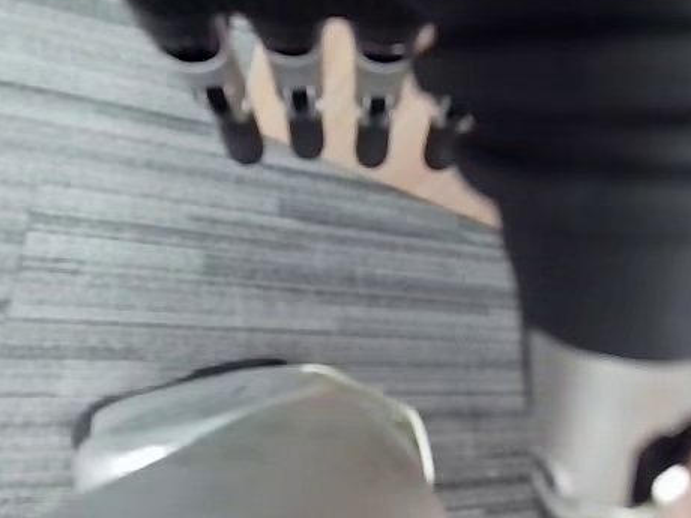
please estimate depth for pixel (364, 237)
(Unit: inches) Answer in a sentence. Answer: The camera is separated from pixel (364, 237) by 21.1 inches.
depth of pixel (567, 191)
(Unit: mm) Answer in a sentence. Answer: Pixel (567, 191) lies at roughly 46 millimeters from the camera.
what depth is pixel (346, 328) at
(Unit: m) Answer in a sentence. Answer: Pixel (346, 328) lies at roughly 0.502 meters from the camera.
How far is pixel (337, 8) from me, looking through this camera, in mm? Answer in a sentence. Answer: Pixel (337, 8) lies at roughly 68 millimeters from the camera.
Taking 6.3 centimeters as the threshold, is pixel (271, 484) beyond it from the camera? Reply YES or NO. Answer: YES.
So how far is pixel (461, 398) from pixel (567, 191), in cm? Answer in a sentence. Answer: The distance of pixel (461, 398) from pixel (567, 191) is about 52.1 centimeters.
